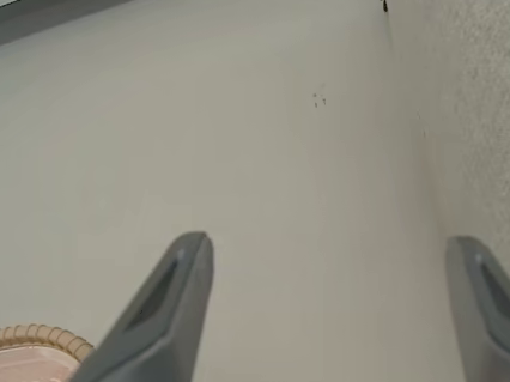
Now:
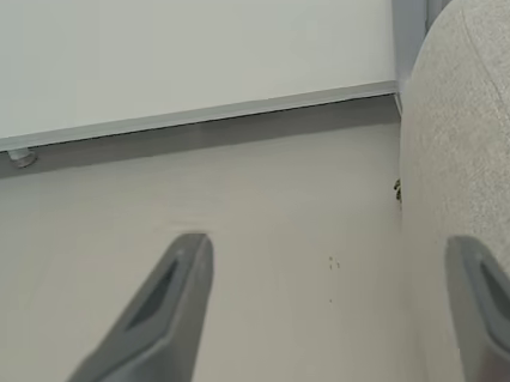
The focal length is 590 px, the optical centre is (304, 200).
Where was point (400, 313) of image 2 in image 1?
[405, 143]
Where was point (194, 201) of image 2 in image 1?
[153, 60]
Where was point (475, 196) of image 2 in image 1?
out of view
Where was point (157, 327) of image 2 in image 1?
on the gripper
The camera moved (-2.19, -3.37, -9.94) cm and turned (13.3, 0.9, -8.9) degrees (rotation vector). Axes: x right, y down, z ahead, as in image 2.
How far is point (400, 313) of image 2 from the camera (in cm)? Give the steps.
Same point in image 1: (405, 143)
Lens distortion: small
Corrected for the turn = (405, 143) rotated by (-13.3, -0.9, 8.9) degrees = (393, 296)
Parallax in y = 296 - 313 = -17 px
Pixels from centre = 296 - 200 = 96 px
Depth = (focal length * move down - pixels from centre * move ahead) / parallax = (590 * (-3.37) - 96 * (-9.94)) / (-17) = (-1988.3 - (-954.24)) / (-17) = -1034.06 / (-17) = 60.8 cm
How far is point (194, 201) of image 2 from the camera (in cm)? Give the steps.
Same point in image 1: (153, 60)
Lens distortion: small
Corrected for the turn = (153, 60) rotated by (-13.3, -0.9, 8.9) degrees = (160, 177)
Parallax in x = 160 - 194 = -34 px
Pixels from centre = 160 - 304 = -144 px
Depth = (focal length * move right - pixels from centre * move ahead) / parallax = (590 * (-2.19) - (-144) * (-9.94)) / (-34) = (-1292.1 - 1431.36) / (-34) = -2723.46 / (-34) = 80.1 cm
